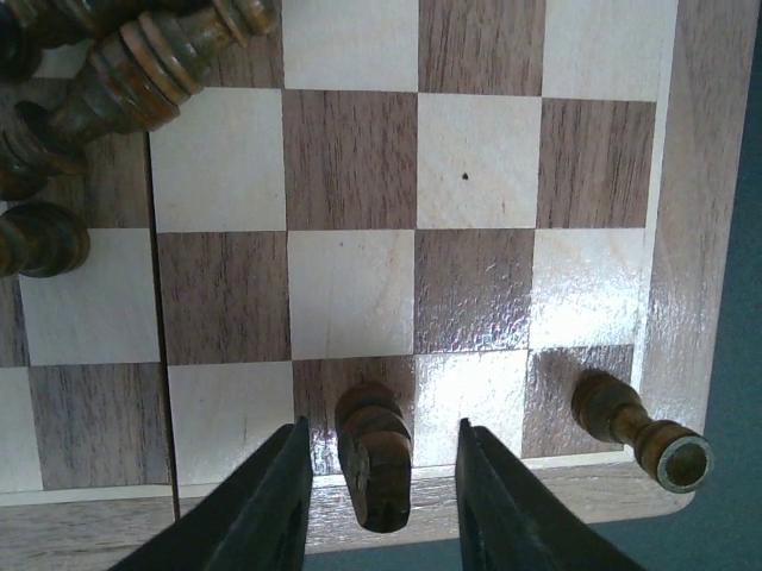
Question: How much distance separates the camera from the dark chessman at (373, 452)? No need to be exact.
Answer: 0.09 meters

